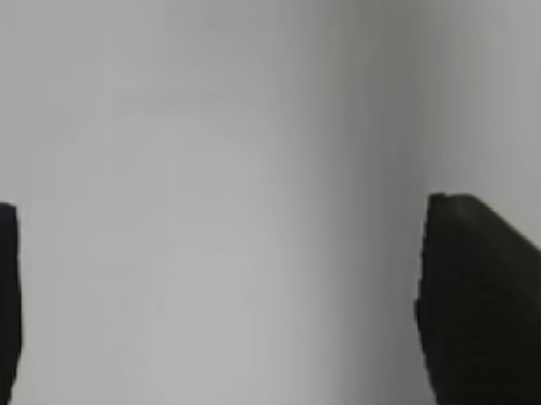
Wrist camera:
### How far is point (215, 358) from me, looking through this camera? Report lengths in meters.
Roughly 0.406 meters from the viewpoint.

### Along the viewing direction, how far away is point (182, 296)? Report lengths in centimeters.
Somewhere near 40.1 centimeters.

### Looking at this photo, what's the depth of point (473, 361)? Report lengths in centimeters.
I'd estimate 10.5 centimeters.

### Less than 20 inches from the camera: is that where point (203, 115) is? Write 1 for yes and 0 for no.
1

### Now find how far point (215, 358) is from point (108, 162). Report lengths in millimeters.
It's about 101 millimeters.

